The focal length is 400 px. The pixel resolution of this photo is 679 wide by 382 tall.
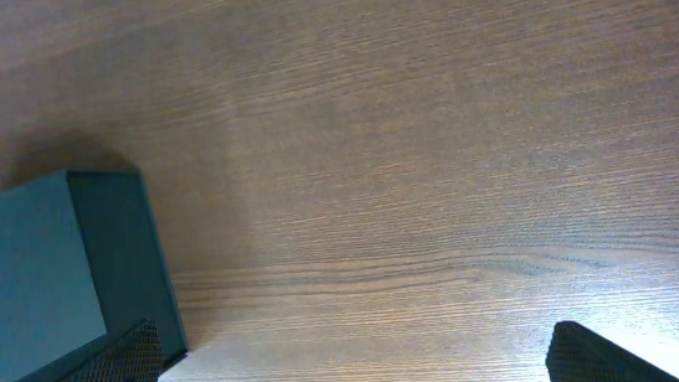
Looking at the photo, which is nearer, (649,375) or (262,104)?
(649,375)

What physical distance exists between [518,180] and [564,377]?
24.7 centimetres

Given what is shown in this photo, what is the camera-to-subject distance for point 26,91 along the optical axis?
1.391 feet

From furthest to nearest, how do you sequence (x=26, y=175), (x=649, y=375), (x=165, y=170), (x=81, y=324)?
(x=26, y=175)
(x=165, y=170)
(x=81, y=324)
(x=649, y=375)

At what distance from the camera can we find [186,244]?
0.386 metres

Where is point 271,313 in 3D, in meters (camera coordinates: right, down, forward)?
(-0.062, 0.111, 0.368)

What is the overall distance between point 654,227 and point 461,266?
0.474 feet

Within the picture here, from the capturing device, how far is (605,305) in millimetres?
299

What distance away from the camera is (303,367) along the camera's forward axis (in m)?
0.362

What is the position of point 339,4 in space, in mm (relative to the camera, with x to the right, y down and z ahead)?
(0, -158, 340)

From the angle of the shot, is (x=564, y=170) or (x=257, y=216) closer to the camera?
(x=564, y=170)

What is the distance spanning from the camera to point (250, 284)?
372mm

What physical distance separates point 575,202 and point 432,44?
0.549 ft

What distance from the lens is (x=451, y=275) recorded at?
1.072 ft

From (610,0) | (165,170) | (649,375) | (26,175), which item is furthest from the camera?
(26,175)

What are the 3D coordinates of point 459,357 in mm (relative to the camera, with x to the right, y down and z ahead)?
(100, 138, 328)

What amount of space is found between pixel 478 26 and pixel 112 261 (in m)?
0.351

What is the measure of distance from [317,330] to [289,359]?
1.53 inches

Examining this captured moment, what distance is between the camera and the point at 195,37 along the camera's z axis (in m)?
0.374

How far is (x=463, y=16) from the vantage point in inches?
12.44

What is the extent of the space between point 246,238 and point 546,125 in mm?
270

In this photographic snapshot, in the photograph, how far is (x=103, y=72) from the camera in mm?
400
